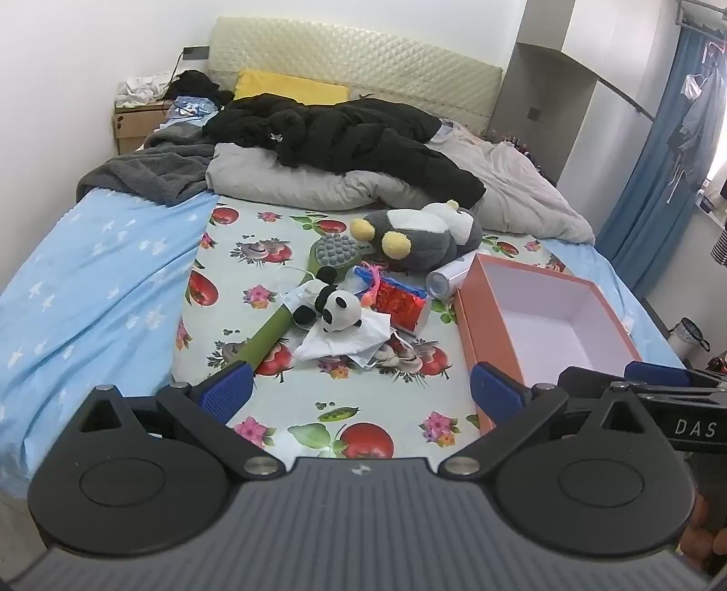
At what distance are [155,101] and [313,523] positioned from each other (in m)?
2.044

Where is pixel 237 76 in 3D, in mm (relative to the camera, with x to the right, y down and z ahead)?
(-734, -1236, 1625)

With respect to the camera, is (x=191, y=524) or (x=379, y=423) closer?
(x=191, y=524)

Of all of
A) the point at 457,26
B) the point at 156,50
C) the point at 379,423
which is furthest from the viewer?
the point at 457,26

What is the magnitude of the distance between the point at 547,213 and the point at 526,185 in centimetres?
24.1

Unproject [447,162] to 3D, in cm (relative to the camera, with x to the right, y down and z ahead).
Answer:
(22.1, -32.3, 82.7)

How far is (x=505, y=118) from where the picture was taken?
2.011 m

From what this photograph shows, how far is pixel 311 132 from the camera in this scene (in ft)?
2.682

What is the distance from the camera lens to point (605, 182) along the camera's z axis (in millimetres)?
1922

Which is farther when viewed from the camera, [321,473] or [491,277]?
[491,277]

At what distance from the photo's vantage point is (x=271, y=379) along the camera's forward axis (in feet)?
1.470

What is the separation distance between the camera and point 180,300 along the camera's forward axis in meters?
0.511

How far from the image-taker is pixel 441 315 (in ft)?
2.073

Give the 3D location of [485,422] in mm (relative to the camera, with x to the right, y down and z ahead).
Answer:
(175, 193, 436)

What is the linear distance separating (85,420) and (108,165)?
40.33 inches

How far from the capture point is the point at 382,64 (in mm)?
1729

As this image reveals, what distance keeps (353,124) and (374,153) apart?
0.186m

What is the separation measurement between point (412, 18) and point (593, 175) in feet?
5.197

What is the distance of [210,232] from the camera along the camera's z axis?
648 mm

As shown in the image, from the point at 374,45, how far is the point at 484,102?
80.7 centimetres

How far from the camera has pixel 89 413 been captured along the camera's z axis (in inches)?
2.53

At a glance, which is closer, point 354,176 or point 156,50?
point 354,176

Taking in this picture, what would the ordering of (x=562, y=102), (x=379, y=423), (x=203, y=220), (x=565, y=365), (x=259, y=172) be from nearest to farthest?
(x=379, y=423)
(x=565, y=365)
(x=203, y=220)
(x=259, y=172)
(x=562, y=102)
